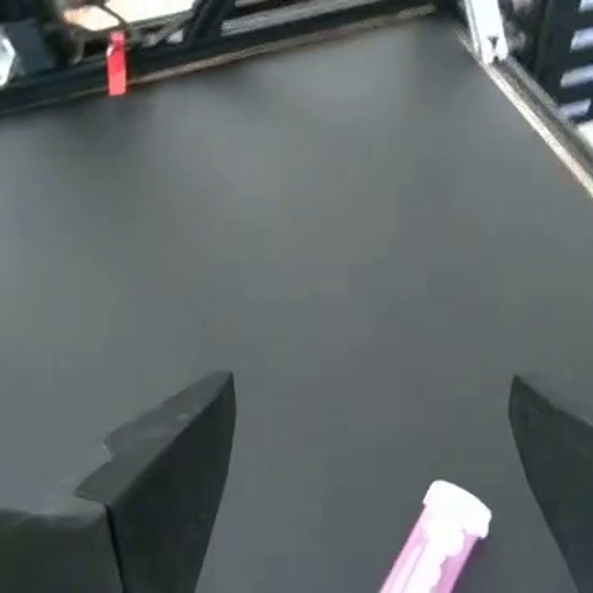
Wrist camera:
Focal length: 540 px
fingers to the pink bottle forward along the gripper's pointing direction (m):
0.068
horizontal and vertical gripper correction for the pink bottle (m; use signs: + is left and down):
(-0.035, +0.102)
